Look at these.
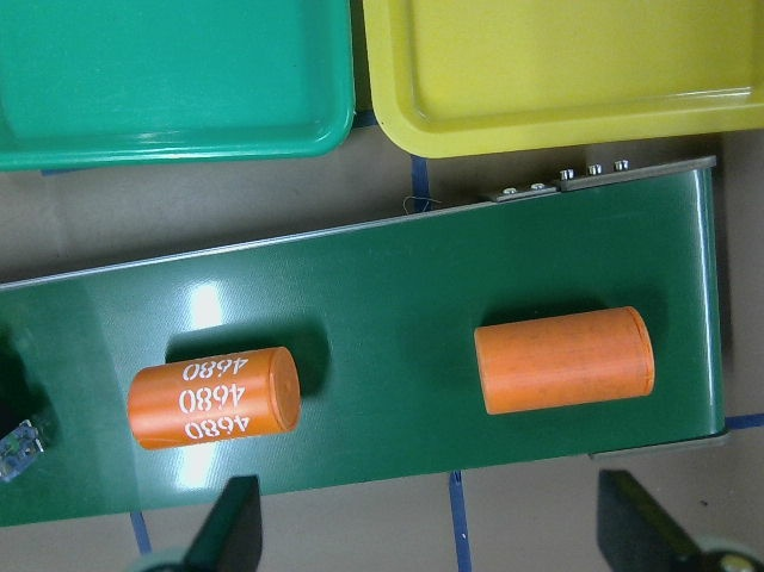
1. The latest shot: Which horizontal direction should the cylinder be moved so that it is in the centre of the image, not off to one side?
Left.
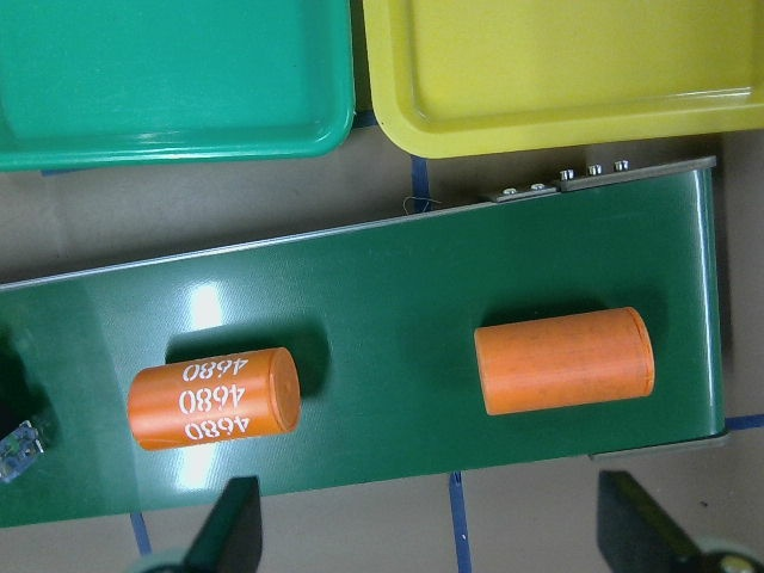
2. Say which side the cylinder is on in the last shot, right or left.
Right.
